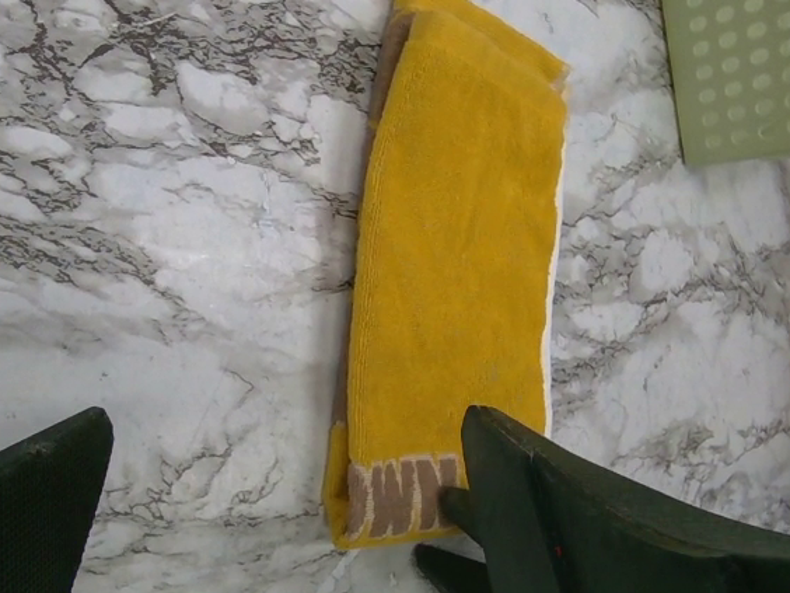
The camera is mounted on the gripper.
teleop check: sideways distance from claw to the basket at pixel [786, 63]? No need to be exact. -> Roughly 29 cm to the right.
Estimate the left/right move needed to align the gripper with the towel at pixel [460, 223]. No need to be exact. -> Approximately 8 cm to the right.
